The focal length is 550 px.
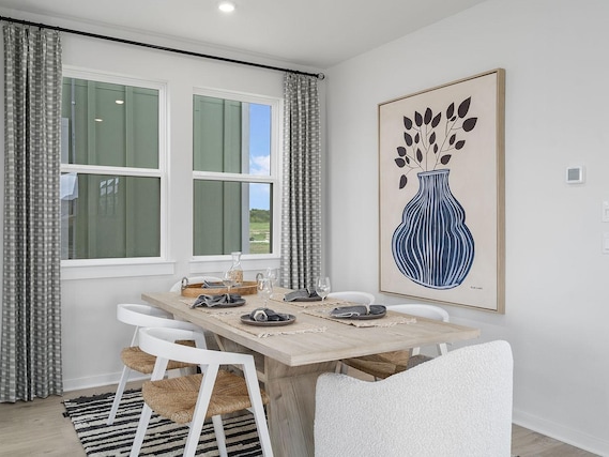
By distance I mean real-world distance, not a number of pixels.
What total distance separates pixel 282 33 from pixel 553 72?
1938 mm

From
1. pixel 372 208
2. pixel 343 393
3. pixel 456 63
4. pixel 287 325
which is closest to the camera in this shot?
pixel 343 393

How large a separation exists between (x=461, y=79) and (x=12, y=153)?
2925 millimetres

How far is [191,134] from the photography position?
4339mm

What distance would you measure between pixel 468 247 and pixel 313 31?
191cm

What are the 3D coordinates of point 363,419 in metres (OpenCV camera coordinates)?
(0.19, 0.63, 1.83)

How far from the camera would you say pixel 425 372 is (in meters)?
1.74

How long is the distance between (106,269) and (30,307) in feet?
1.88

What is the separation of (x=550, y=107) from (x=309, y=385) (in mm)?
2026

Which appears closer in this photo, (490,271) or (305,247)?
(490,271)

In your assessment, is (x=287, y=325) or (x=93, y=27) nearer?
(x=287, y=325)

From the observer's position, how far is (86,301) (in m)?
3.95

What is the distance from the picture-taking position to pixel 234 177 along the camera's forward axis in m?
4.66

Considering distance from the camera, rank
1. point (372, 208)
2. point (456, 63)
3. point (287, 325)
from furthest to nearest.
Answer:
point (372, 208), point (456, 63), point (287, 325)

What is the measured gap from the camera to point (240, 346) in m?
2.89

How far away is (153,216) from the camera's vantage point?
4.30m

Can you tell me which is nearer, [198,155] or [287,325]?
[287,325]

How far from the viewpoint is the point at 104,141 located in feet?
13.5

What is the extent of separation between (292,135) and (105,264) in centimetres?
186

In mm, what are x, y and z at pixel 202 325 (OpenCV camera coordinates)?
(-469, 449, 2558)

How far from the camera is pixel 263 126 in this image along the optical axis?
4.86 metres

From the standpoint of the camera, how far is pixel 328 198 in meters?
5.02

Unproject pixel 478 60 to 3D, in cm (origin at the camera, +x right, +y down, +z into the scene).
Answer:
(111, -107, 352)
